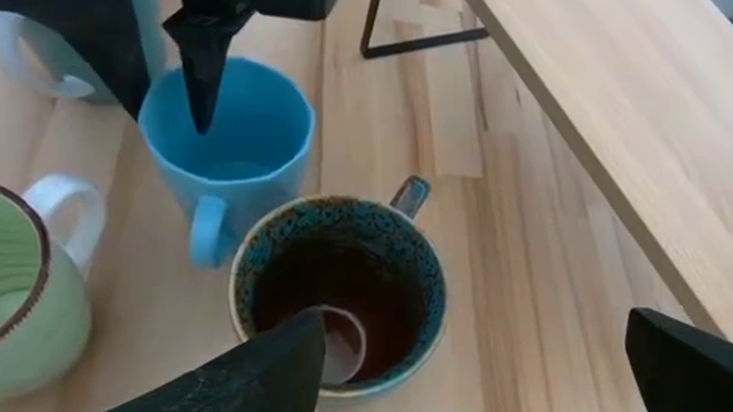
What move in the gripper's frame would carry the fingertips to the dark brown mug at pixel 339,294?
left by 71 mm; down by 85 mm; forward by 184 mm
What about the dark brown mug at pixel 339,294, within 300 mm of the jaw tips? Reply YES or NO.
YES
